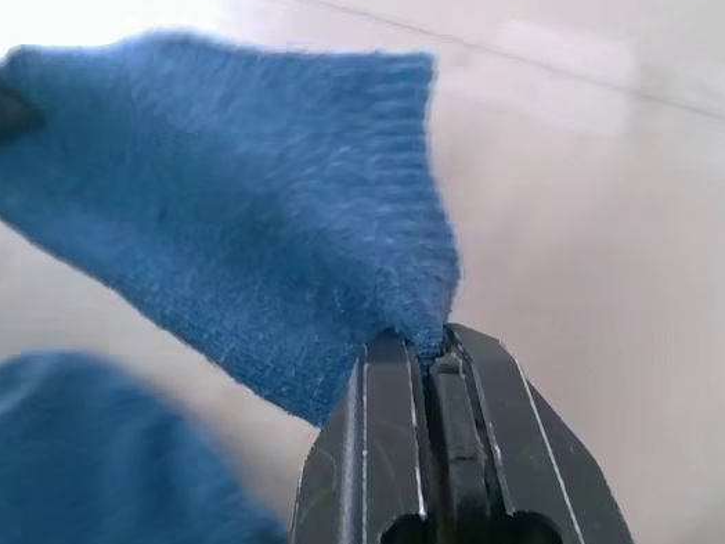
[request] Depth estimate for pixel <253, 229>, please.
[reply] about 12.0 cm
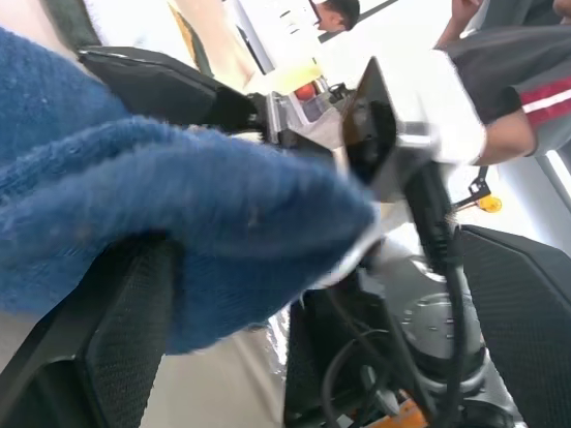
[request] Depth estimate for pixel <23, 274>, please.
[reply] about 7.9 cm
